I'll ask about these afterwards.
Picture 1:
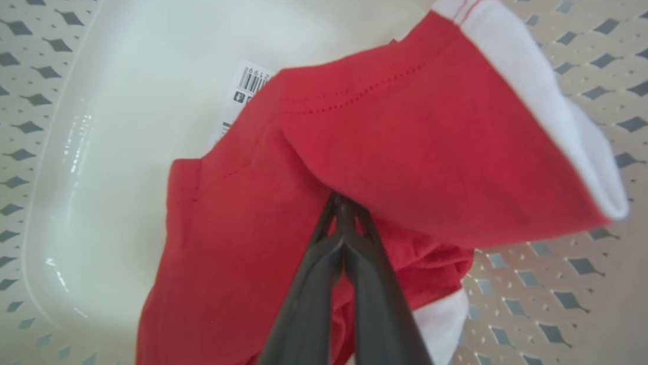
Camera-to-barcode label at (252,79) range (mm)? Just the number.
164
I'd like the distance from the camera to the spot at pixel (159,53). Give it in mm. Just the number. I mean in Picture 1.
153
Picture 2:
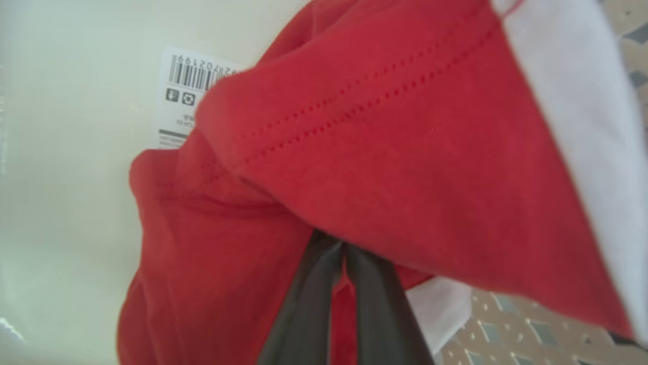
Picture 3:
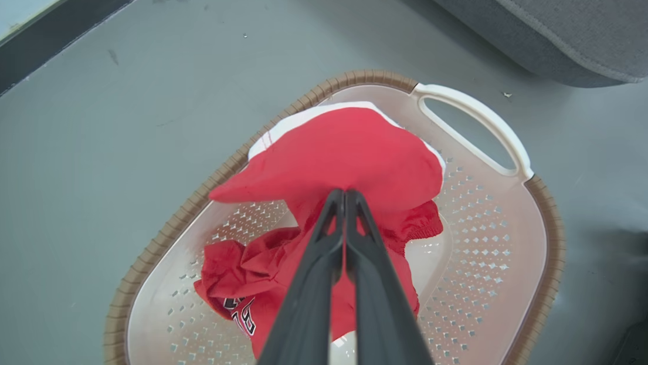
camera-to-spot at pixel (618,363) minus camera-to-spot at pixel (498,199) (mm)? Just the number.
70
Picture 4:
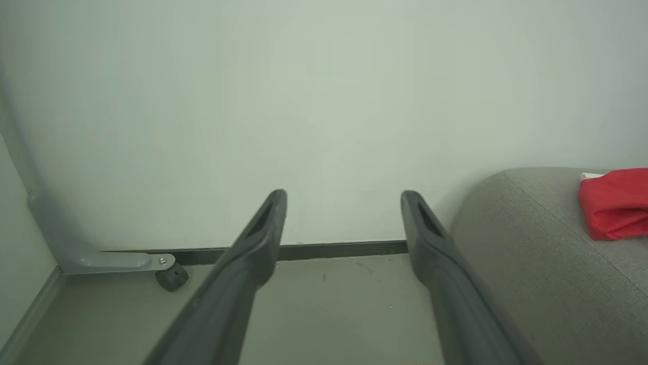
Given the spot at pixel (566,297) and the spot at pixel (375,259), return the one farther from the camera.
spot at pixel (375,259)
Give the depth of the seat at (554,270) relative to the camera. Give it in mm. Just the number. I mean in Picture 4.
457
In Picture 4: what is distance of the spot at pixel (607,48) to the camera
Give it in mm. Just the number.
568
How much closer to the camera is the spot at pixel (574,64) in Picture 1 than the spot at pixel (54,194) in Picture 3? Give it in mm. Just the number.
257
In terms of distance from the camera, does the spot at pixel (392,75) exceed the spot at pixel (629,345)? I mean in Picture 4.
Yes.
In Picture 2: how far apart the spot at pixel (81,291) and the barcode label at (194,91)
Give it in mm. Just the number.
113
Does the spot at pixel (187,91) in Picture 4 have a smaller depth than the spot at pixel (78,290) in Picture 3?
No.
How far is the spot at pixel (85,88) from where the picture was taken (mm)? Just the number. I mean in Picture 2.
127
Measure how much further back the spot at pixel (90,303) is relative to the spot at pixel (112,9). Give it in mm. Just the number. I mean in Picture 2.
20
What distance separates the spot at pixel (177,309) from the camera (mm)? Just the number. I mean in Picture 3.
234
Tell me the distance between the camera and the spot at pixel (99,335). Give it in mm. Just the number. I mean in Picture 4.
552
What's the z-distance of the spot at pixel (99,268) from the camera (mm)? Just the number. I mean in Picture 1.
163
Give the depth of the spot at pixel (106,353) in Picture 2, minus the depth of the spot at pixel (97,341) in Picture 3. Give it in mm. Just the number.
-168
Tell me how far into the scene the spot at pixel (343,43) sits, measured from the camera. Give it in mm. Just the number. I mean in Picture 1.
170
